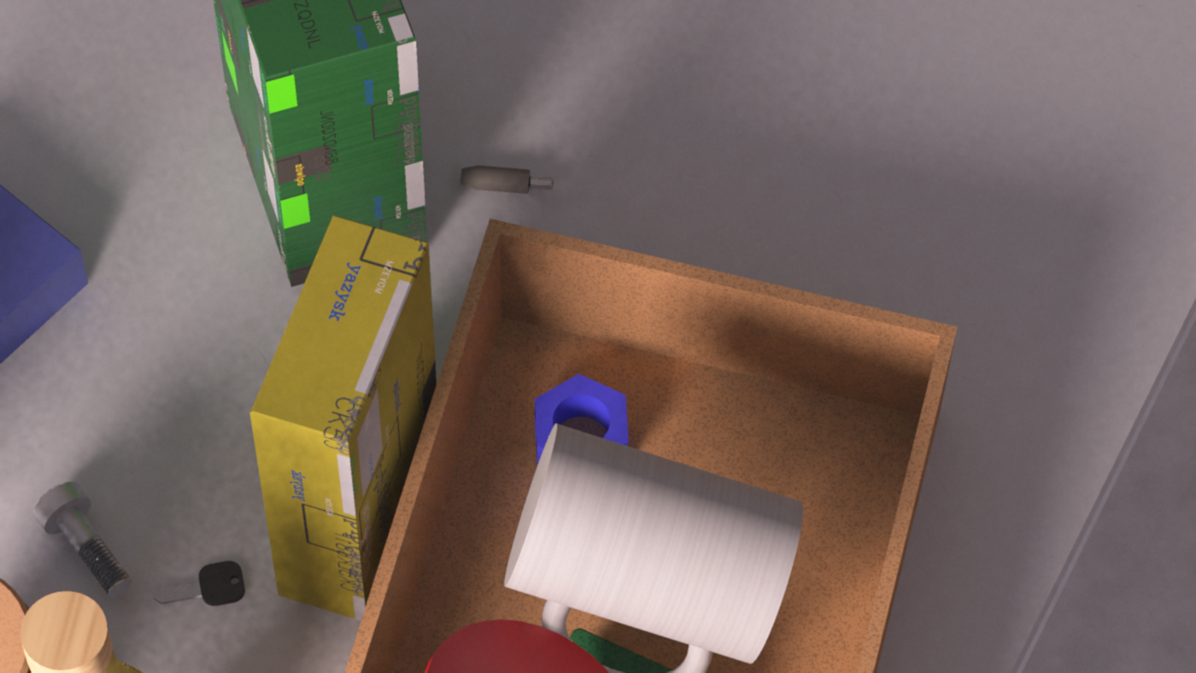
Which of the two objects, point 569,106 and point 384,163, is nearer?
point 384,163

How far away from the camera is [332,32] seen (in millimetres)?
1467

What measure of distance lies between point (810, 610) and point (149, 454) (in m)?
0.289

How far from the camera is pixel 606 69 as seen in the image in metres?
1.661

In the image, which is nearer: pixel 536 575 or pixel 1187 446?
pixel 536 575

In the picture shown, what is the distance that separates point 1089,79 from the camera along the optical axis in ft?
5.452

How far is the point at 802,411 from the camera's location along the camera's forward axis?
5.169ft

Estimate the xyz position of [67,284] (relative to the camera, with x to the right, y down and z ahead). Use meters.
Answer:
(-0.230, -0.022, 1.588)

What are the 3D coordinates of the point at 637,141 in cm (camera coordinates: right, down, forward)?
(1.8, -8.7, 164.3)

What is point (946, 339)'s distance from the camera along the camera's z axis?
4.958 ft

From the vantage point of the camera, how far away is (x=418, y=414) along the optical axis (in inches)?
59.32

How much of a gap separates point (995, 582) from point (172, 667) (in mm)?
345

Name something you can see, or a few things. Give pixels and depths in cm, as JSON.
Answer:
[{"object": "box", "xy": [325, 116], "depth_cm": 149.5}, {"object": "plug", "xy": [503, 179], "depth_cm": 162.1}]

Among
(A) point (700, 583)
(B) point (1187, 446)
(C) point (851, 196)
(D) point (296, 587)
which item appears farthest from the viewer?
(B) point (1187, 446)

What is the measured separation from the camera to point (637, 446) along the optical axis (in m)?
1.567

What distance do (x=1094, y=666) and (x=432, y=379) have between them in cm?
93.3

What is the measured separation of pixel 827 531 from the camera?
1.548 metres

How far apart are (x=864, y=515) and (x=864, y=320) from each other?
0.089 m
